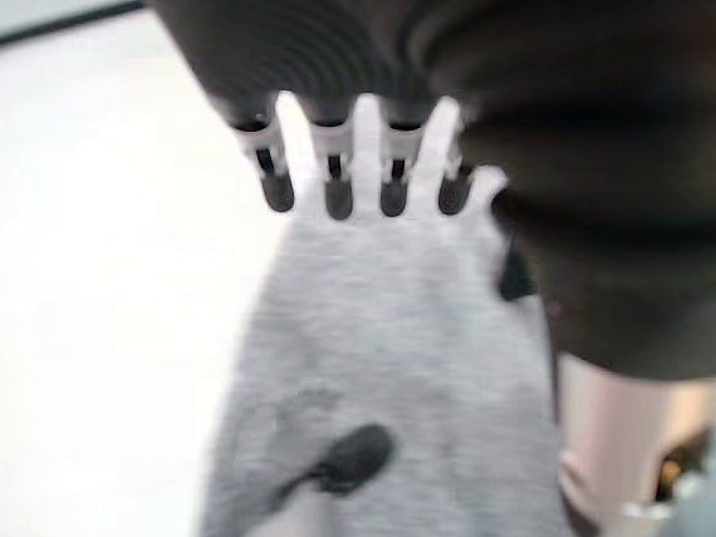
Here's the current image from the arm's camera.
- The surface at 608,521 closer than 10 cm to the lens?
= yes
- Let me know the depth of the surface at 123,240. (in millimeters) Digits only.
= 697
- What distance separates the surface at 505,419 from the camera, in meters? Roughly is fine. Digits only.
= 0.59
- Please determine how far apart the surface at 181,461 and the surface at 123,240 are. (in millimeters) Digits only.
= 388
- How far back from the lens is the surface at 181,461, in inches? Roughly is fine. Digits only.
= 21
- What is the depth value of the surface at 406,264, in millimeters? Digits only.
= 703
